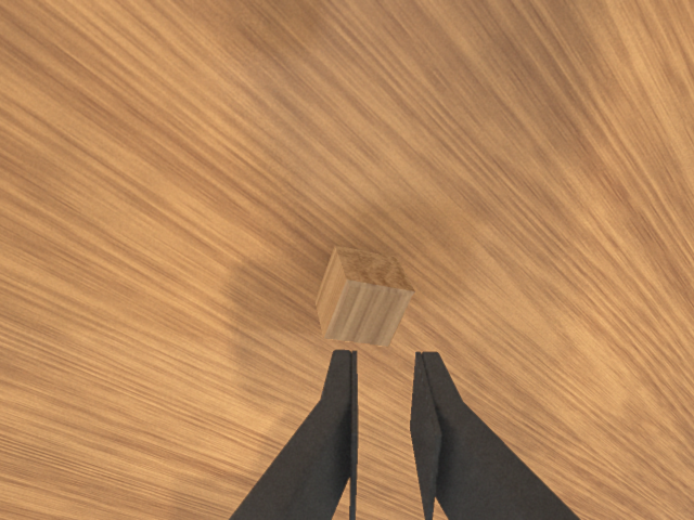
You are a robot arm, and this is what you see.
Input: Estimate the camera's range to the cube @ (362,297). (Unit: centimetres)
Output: Roughly 13.3cm
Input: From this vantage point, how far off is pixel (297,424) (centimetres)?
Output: Roughly 18.7cm
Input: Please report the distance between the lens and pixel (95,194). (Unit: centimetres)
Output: Roughly 12.5cm
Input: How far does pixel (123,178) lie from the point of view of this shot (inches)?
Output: Roughly 4.9in
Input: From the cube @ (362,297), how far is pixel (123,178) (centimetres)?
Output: Roughly 7.1cm
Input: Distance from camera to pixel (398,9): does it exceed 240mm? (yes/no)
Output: No
